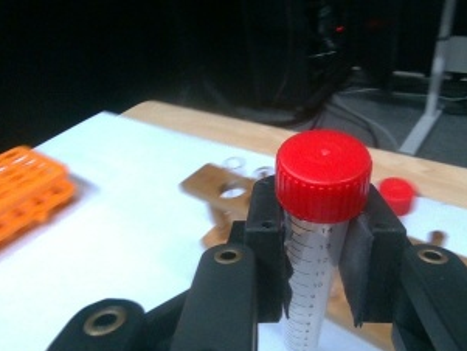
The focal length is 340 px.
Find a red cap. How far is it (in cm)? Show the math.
Position in the image: (325, 159)
Edges: (276, 177), (368, 177)
Size in pixels = 368 - 276 = 92 px
True size ≈ 1.7 cm
Distance from the camera = focal length × true size / size in pixels = 340 × 1.7 / 92 = 6.3 cm
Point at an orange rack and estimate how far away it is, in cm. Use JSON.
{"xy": [6, 193], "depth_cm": 37.1}
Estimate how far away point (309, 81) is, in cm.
171.4
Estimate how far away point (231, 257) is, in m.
0.06
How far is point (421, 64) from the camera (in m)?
1.97
